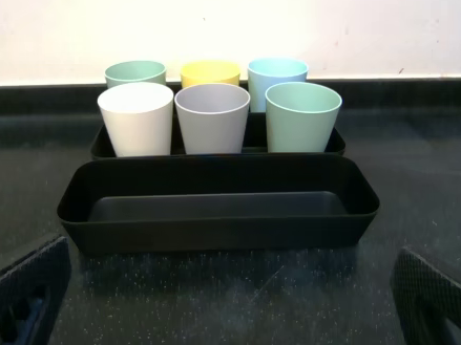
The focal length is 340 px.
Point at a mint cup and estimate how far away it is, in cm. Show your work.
Position in the image: (291, 131)
Edges: (267, 116), (336, 116)
Span in the image = 336 - 267 = 69 px
Physical span: about 6.5 cm
Depth = focal length * physical span / span in the image = 340 * 6.5 / 69 = 32.0 cm
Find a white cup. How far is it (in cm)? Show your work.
Position in the image: (140, 96)
Edges: (104, 120), (171, 118)
Span in the image = sqrt((171 - 104)^2 + (120 - 118)^2) = 67 px
Physical span: about 6.6 cm
Depth = focal length * physical span / span in the image = 340 * 6.6 / 67 = 33.5 cm
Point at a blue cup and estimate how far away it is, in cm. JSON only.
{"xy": [281, 66], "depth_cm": 46.0}
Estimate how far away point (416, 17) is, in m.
0.444
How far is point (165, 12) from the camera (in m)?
0.441
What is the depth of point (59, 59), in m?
0.481
